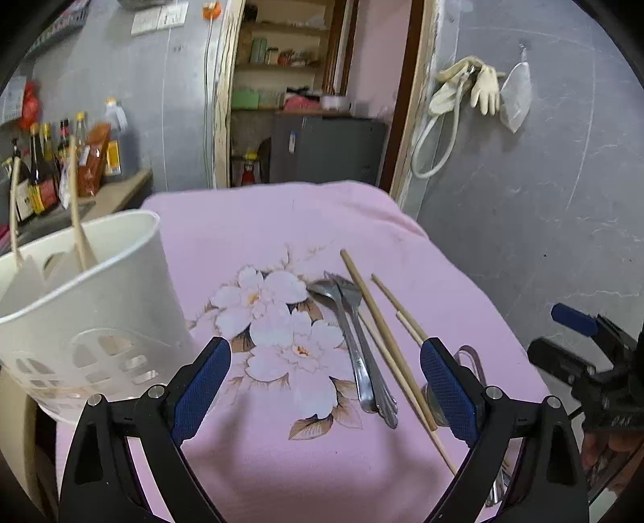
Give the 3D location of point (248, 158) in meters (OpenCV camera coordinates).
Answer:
(-0.569, -0.854, 1.673)

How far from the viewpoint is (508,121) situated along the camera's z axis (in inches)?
19.24

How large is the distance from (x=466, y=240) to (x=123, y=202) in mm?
1074

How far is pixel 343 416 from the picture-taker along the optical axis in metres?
0.152

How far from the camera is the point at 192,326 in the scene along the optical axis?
0.640ft

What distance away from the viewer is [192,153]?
23.99 inches

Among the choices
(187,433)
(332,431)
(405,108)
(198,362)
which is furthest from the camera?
(405,108)

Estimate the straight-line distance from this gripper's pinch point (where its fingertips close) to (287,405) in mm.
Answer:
67

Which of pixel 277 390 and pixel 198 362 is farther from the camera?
pixel 277 390

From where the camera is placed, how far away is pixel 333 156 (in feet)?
3.795

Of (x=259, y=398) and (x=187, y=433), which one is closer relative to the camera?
(x=187, y=433)

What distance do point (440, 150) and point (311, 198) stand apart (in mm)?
751

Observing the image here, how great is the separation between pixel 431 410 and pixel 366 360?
7.0 centimetres

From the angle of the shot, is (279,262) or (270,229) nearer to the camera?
(279,262)

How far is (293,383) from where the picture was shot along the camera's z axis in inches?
6.61

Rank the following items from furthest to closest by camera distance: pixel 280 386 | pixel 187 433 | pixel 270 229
1. pixel 270 229
2. pixel 280 386
3. pixel 187 433

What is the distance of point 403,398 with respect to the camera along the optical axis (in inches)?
6.64

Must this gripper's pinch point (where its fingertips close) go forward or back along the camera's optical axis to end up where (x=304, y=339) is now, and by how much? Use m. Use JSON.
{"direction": "forward", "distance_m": 0.072}

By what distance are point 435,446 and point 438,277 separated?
0.693 feet

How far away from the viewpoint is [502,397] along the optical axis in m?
0.060

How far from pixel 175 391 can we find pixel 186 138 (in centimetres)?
75.6

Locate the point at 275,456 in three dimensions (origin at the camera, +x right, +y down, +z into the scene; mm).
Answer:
(-30, 117, 122)

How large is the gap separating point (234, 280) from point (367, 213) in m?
0.253

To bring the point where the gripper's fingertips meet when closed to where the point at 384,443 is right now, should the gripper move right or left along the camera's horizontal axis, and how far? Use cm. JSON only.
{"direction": "right", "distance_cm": 4.3}

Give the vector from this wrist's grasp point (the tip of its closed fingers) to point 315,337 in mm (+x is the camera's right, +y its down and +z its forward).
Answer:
(-6, 22, 76)

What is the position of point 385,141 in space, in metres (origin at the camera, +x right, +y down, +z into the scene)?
(0.347, -0.725, 1.206)

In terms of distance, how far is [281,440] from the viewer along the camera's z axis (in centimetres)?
13.1
